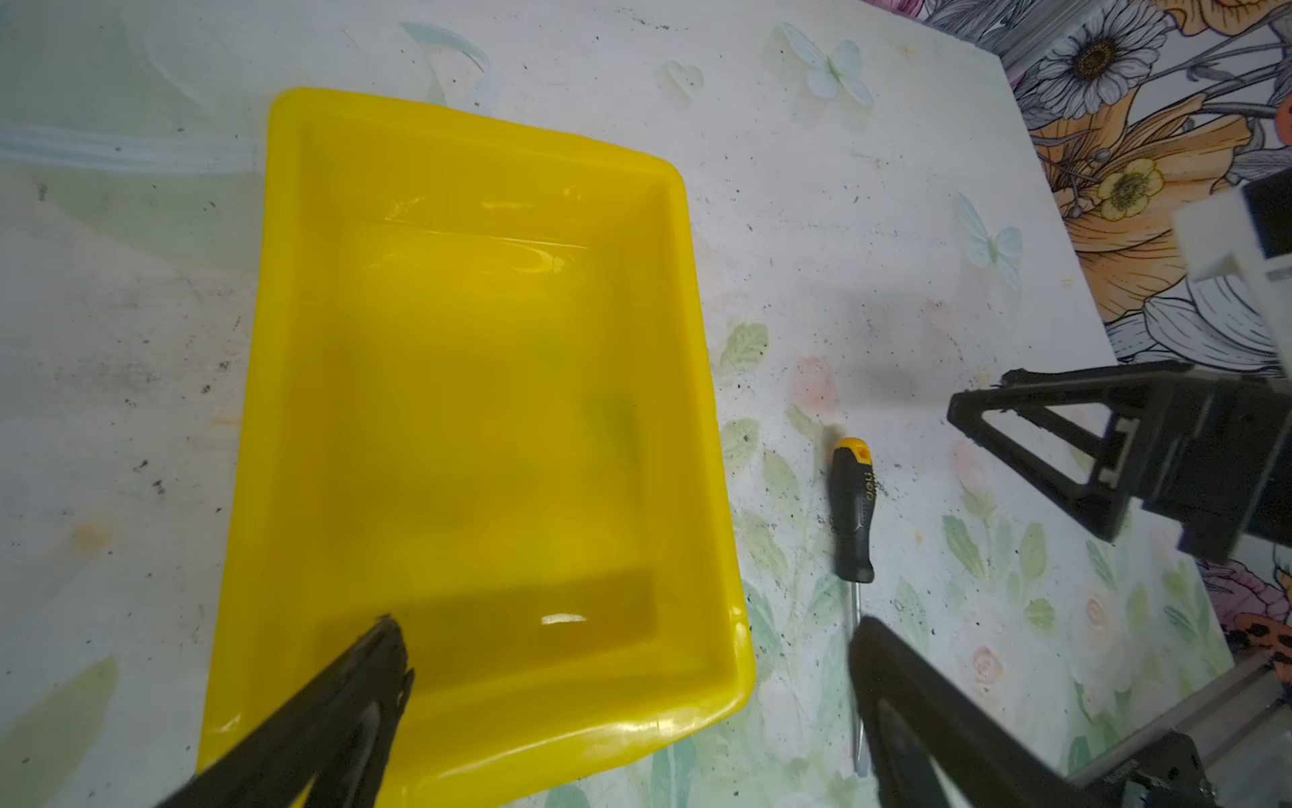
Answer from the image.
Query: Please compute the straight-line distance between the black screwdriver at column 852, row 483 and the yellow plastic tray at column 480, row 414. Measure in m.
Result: approx 0.233 meters
